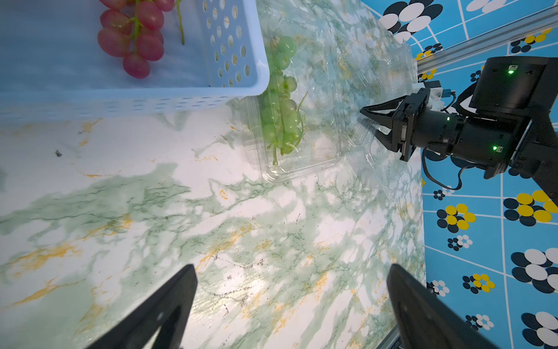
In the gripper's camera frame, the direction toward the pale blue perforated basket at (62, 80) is up.
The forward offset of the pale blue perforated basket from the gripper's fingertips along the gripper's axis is nine centimetres.
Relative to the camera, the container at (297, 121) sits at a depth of twenty-nine centimetres.
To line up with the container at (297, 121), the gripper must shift right.
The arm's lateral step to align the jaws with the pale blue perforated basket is seventeen centimetres left.
